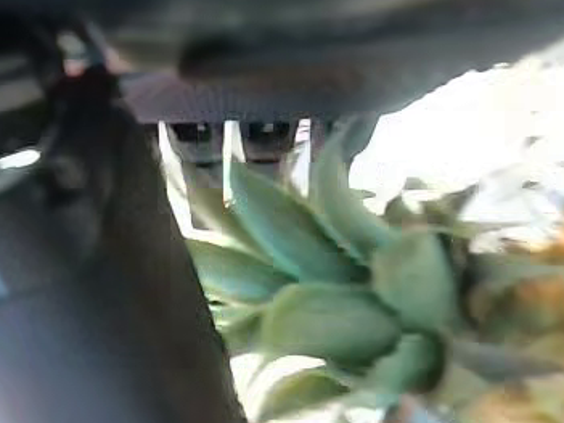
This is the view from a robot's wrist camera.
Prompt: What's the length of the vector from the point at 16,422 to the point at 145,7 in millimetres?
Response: 52 mm

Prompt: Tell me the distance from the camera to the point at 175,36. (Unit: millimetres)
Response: 52 mm

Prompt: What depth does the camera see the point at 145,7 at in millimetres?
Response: 48 mm

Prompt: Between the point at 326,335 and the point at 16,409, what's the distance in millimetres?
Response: 81 mm

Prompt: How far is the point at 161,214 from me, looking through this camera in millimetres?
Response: 60 mm

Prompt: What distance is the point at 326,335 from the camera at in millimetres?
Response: 123 mm

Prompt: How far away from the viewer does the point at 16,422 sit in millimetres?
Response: 56 mm

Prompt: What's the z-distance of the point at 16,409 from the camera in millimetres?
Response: 55 mm

